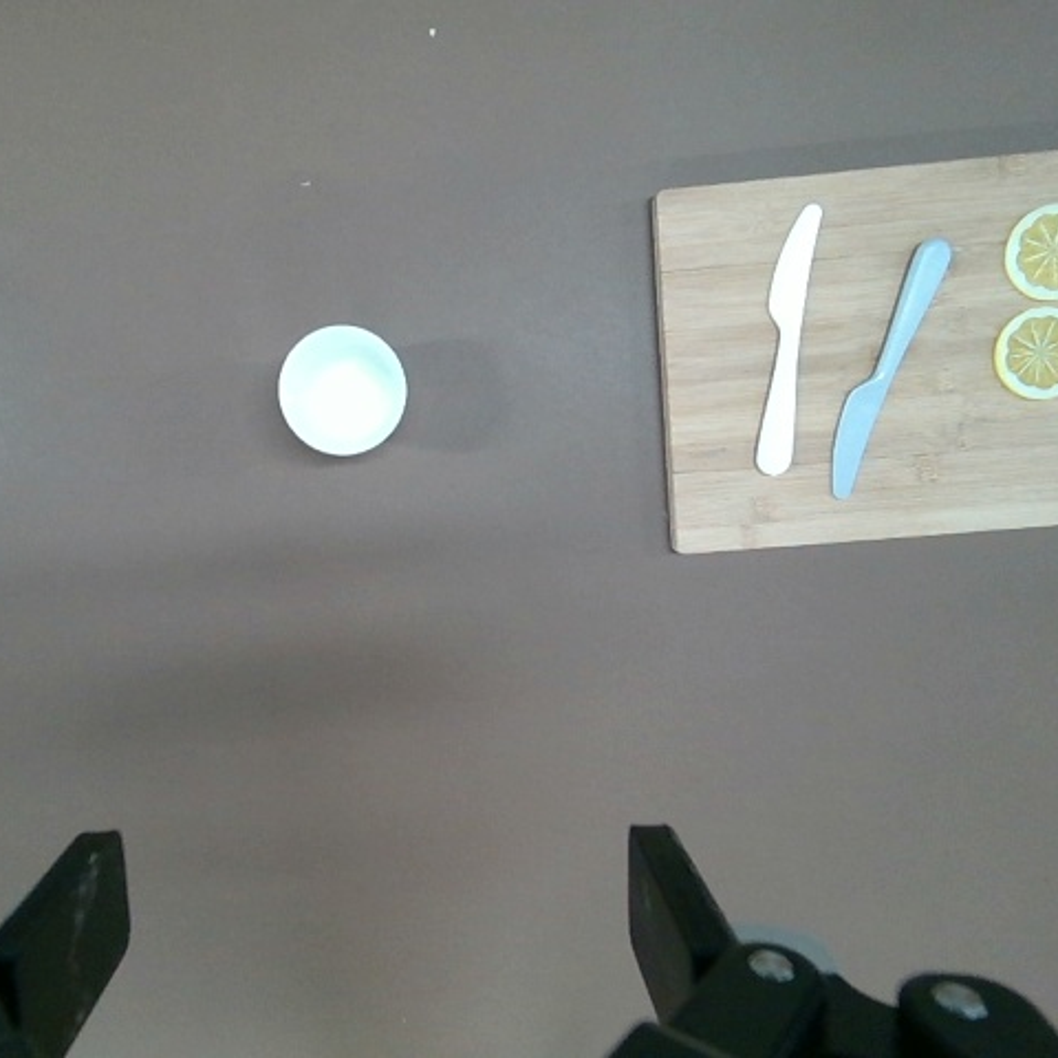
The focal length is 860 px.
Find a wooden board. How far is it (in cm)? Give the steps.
Location: (968, 457)
Endpoints: (888, 168), (916, 535)
Size in pixels = sqrt((916 - 888)**2 + (535 - 168)**2) = 368 px
True size ~ 23.9 cm
Depth = focal length * true size / size in pixels = 860 * 23.9 / 368 = 55.9 cm
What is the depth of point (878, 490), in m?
0.567
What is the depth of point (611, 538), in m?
0.589
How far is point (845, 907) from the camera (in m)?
0.611
